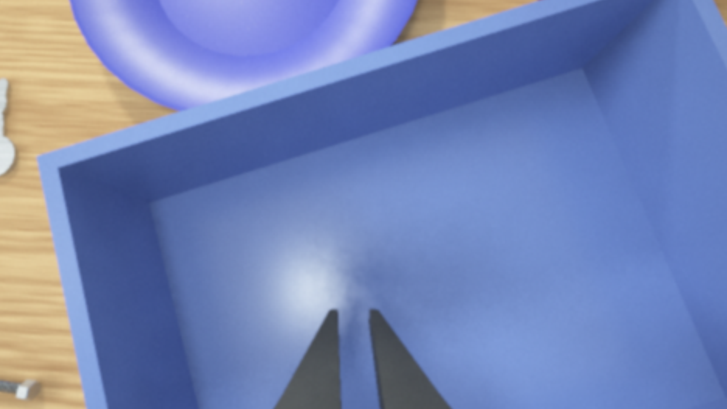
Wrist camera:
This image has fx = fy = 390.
Q1. Roughly how far is the plate at 236,13 from the bin at 494,243 in the actual scene? I need it in m.
A1. 0.173 metres

Q2. Work out how far the bin at 494,243 is from the camera's viewpoint. I need it in m.
A2. 0.183 metres

Q3. From this vantage point, how far off is the bolt at 17,389? I need it in m.
A3. 0.162 metres

Q4. Depth estimate for the surface at 319,112, please. I need it in m.
A4. 0.152 metres

Q5. Can you tell if the plate at 236,13 is more than 0.12 metres away from the camera? (yes/no)
A5. yes

Q6. So how far away from us is the surface at 359,285 in this picture? I need it in m.
A6. 0.178 metres

Q7. Please compare the surface at 702,386 and the surface at 448,33 and say which is nearer to the camera.
A7. the surface at 448,33

Q8. Which lies at the greater depth: the surface at 106,297 or the surface at 196,45?
A8. the surface at 196,45

